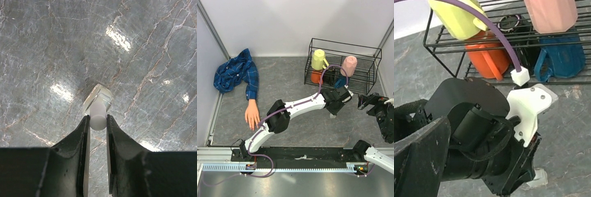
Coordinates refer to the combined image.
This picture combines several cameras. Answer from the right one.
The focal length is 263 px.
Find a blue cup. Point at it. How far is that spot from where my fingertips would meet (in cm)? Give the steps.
Where the fingertips would meet: at (521, 124), depth ~ 14.9 cm
Blue cup: at (561, 60), depth ~ 51.1 cm
Forward = object depth - fingertip depth = 51.1 - 14.9 = 36.2 cm
Right of the fingertips ~ 7.3 cm
Down from the fingertips ~ -7.3 cm
Distance = sqrt(forward**2 + right**2 + down**2) = sqrt(36.2**2 + 7.3**2 + (-7.3)**2) = 37.6 cm
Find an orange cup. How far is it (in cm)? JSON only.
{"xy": [487, 57], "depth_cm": 55.0}
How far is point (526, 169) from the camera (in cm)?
35.8
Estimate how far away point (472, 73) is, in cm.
67.1
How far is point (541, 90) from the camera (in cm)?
32.8
